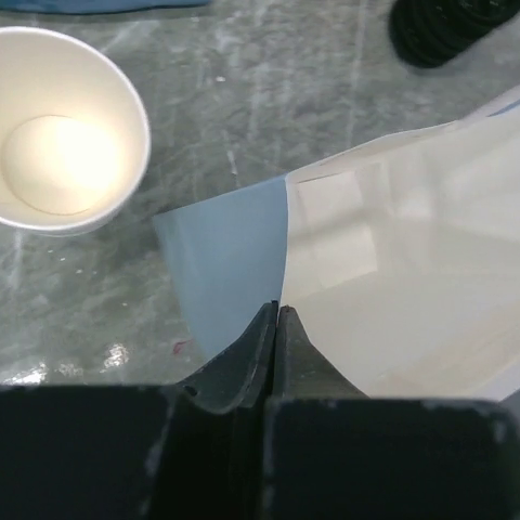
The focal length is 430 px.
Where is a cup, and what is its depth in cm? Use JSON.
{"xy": [52, 127], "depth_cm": 25.6}
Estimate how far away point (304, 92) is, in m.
0.421
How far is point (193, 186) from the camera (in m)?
0.378
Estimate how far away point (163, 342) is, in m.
0.370
